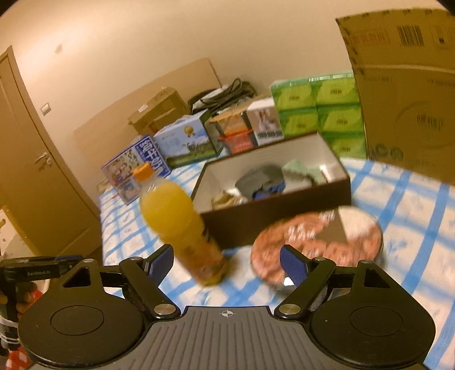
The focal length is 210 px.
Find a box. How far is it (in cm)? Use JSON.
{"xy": [234, 226], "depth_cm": 43.3}
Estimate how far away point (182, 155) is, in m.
1.004
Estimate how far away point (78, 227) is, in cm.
160.6
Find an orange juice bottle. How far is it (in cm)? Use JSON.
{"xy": [168, 211], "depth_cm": 32.7}
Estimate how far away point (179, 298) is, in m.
0.419
